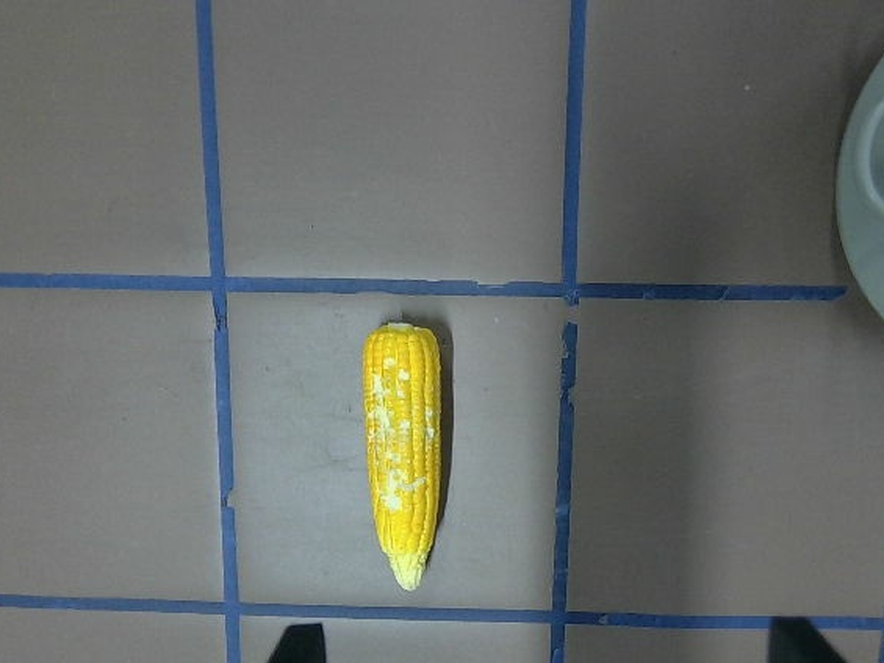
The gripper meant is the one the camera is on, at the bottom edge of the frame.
(1) Forward distance along the gripper's axis, fingertips to the corn at 402,387? Answer in m. Reply in plain English.
Solution: The corn at 402,387 lies ahead of the gripper tips, along the gripper axis, by 0.311 m.
(2) For alignment with the corn at 402,387, would you move the gripper left or right? Reply in plain English.
Solution: Measured against the claw, the corn at 402,387 lies left.
